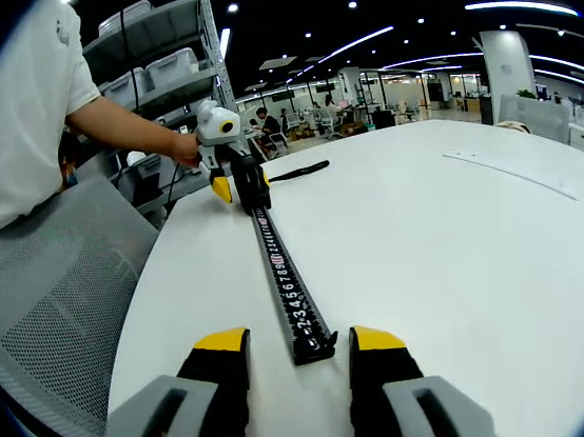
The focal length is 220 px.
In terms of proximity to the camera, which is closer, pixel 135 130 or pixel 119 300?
pixel 119 300

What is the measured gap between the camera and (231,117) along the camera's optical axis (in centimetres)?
36.8

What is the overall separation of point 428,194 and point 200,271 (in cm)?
29.3

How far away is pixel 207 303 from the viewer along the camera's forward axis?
0.183 metres

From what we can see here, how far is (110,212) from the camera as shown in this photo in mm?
299

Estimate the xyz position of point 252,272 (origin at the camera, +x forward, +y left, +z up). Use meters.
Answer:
(0.209, 0.038, -0.052)

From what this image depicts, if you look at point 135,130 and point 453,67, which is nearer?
point 135,130

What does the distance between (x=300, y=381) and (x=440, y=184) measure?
0.957 feet

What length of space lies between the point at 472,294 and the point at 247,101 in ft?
21.009

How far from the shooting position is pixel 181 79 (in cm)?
84.8

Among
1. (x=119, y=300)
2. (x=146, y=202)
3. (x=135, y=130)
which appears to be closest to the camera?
(x=119, y=300)

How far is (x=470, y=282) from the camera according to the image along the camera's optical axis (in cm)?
11.8

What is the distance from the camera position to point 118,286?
0.236m

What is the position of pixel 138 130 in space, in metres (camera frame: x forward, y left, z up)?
(0.350, 0.314, 0.182)

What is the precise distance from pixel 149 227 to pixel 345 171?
41.5 centimetres

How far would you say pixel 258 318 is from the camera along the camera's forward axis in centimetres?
15.5

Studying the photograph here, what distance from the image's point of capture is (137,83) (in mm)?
867

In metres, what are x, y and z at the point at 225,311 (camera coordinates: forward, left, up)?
(0.170, 0.057, -0.077)

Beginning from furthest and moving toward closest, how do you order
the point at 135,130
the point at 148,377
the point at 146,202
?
the point at 146,202 → the point at 135,130 → the point at 148,377

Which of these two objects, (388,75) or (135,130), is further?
(388,75)

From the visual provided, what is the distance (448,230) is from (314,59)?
634.3 cm

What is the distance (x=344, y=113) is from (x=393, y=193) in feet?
17.962

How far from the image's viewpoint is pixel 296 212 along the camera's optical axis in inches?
11.91
